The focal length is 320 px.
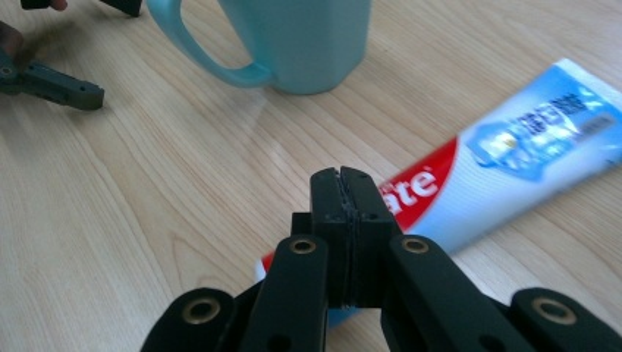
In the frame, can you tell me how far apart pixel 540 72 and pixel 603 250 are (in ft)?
0.32

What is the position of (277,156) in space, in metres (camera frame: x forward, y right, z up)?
(0.182, -0.018, 0.011)

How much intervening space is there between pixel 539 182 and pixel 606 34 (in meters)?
0.12

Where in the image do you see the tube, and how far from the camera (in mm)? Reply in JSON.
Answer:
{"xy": [506, 160], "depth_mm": 133}

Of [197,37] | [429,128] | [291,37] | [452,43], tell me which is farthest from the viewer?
[197,37]

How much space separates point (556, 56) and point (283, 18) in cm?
15.6

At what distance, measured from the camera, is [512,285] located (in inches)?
5.32

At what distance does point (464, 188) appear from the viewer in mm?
128

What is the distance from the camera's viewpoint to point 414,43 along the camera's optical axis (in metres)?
0.20

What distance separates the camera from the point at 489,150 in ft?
0.45

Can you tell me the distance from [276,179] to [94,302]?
113 millimetres

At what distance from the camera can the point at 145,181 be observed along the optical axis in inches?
7.48

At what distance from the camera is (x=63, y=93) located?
199 millimetres

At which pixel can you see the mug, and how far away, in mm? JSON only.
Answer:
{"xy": [294, 44], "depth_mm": 157}

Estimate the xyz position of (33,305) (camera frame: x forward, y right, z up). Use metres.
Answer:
(0.168, -0.147, -0.069)

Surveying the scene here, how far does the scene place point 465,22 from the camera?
20.1cm

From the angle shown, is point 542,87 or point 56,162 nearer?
point 542,87

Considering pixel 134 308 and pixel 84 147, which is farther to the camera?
pixel 84 147

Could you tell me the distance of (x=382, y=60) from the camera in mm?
199
